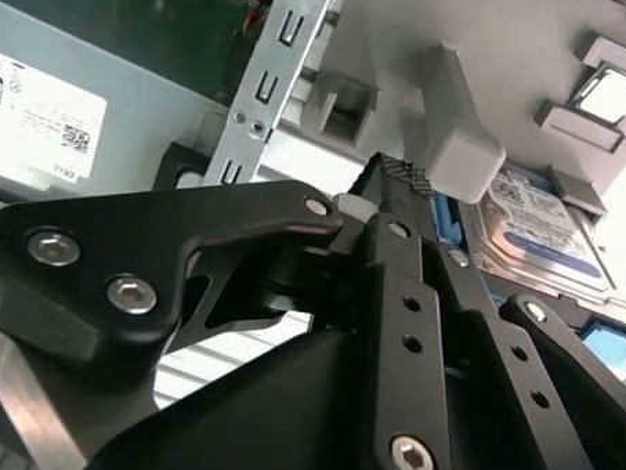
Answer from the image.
What's the distance to the surface at (125, 176) from the camera position?
=> Approximately 230 millimetres
Can you tell if the surface at (557, 15) is closer to the camera than the surface at (165, 264)? Write 1 for yes and 0 for no.
=> 0
The surface at (571, 257) is how far from the camera?
=> Approximately 280 millimetres
i need the depth for the surface at (506, 412)
=> Approximately 80 millimetres
